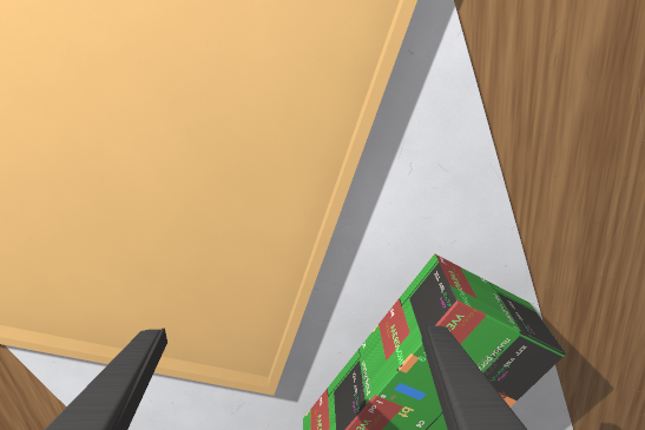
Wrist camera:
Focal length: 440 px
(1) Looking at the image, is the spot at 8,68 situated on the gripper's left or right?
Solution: Left.
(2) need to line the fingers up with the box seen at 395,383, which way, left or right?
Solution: Right.
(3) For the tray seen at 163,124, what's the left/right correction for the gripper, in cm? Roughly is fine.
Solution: 6 centimetres left.
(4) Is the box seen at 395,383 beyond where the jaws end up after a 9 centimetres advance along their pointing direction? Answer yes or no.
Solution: No.
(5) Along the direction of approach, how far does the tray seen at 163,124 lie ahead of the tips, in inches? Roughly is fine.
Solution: 3 inches.
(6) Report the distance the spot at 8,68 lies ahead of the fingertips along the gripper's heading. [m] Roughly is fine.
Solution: 0.08 metres.
